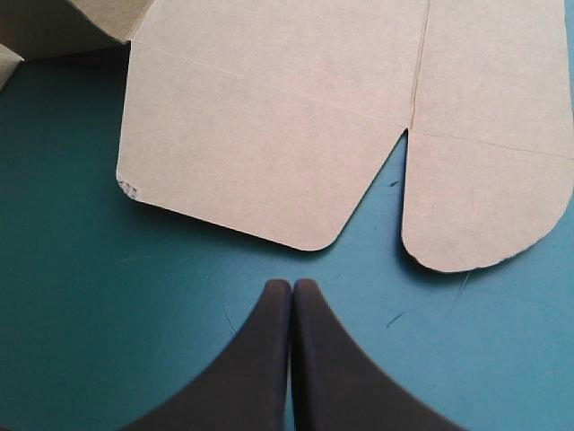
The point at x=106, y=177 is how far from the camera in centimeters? around 26.9 centimeters
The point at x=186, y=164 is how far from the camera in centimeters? around 26.8 centimeters
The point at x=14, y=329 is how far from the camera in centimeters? around 22.7 centimeters
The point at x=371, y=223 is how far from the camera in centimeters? around 25.2 centimeters
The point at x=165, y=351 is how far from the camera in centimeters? around 22.1 centimeters
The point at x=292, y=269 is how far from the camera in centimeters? around 24.0 centimeters
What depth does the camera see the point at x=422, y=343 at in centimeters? around 22.1 centimeters
